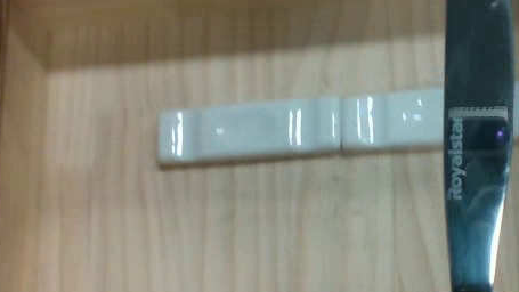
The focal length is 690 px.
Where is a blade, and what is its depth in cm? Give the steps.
Position in the image: (479, 43)
Edge pixels: (445, 115), (511, 116)
Apparent size = sqrt((511 - 445)**2 + (116 - 115)**2) = 66 px
Physical size ~ 1.6 cm
Depth = focal length * physical size / apparent size = 690 * 1.6 / 66 = 16.7 cm
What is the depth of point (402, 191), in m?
0.40
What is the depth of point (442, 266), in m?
0.39
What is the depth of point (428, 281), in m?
0.39
